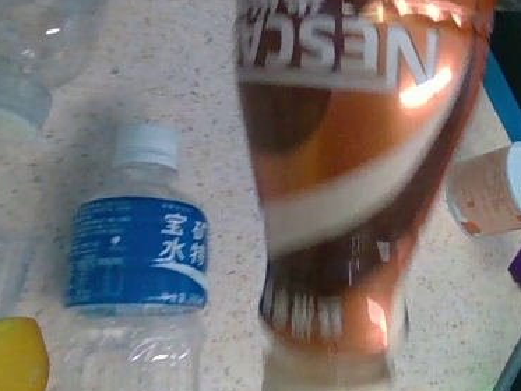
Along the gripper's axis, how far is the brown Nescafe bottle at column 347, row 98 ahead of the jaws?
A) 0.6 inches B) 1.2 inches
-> B)
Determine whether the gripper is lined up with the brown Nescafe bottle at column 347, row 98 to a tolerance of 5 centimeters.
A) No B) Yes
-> B)
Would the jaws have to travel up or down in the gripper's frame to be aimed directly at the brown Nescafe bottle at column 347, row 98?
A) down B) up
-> B)
